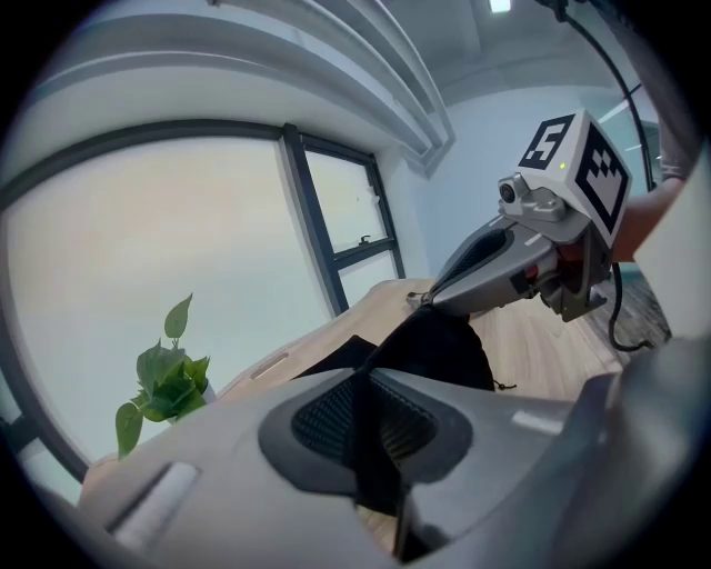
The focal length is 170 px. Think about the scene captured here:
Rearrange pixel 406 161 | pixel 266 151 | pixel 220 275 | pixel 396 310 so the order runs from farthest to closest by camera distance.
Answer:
pixel 406 161 → pixel 266 151 → pixel 220 275 → pixel 396 310

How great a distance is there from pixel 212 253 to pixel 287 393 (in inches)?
30.38

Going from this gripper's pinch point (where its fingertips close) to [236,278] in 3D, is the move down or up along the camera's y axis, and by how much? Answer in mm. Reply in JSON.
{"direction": "up", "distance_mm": 90}

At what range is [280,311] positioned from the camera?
79.1 centimetres

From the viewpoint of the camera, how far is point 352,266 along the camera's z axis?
1.148m

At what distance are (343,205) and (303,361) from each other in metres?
1.070

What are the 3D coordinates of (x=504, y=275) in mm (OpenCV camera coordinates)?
(97, -8, 90)

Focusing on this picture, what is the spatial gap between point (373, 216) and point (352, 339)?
1252 millimetres

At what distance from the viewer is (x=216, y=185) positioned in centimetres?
54.2

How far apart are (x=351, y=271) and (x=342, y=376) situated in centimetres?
105.7

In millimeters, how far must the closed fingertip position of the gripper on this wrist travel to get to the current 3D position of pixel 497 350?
281

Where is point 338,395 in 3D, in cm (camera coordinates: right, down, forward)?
(-1.1, 6.1, 8.4)

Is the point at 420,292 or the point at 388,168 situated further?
the point at 388,168

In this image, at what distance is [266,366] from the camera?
1.292ft

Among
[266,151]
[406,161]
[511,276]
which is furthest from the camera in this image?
[406,161]

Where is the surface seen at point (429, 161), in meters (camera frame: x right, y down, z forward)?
(0.911, -1.612, 1.764)

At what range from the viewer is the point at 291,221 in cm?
84.9

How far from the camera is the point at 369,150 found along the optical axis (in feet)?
4.164

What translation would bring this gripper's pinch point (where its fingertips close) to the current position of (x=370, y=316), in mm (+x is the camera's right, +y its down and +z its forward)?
(31, 42, 422)

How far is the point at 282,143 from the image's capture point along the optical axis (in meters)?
0.740

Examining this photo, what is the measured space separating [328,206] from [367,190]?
21.52 inches

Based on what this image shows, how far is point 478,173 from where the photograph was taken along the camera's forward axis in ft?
4.952

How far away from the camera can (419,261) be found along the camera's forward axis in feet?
4.990

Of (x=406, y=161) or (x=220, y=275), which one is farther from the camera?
(x=406, y=161)

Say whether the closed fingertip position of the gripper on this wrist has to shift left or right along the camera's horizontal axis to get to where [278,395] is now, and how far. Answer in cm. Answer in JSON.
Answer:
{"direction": "left", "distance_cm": 4.6}

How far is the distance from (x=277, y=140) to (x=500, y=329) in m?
1.307
